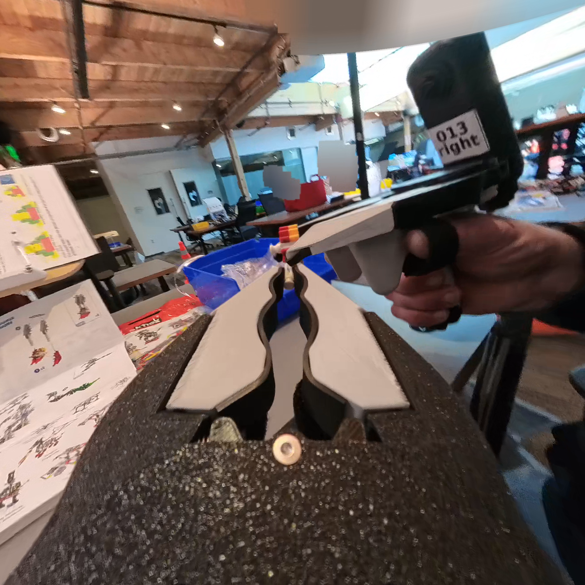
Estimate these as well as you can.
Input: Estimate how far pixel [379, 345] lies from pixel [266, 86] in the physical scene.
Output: 253.0 inches
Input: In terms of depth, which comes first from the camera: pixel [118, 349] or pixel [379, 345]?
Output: Pixel [379, 345]
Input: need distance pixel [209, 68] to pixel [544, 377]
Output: 228.5 inches
